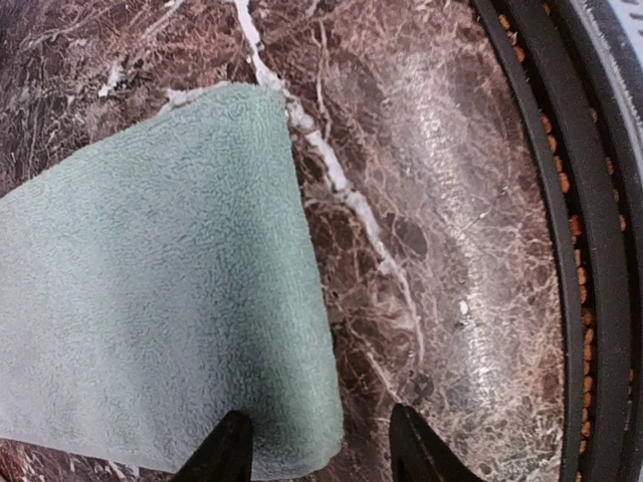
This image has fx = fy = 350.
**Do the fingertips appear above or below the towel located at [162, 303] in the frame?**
Below

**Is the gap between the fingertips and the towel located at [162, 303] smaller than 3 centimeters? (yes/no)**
No

